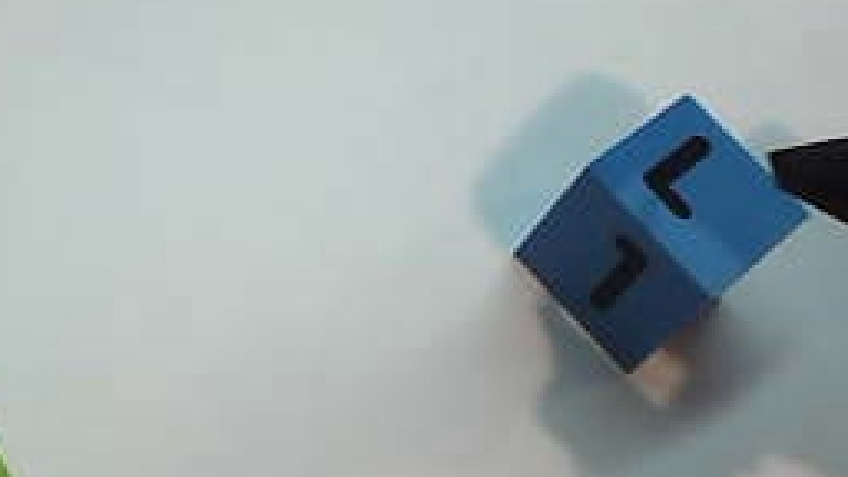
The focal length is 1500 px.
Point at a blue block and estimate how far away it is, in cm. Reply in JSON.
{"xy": [670, 213], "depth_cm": 42.2}
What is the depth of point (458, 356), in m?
0.439
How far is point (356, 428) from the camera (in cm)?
41.7
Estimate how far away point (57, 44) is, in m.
0.461
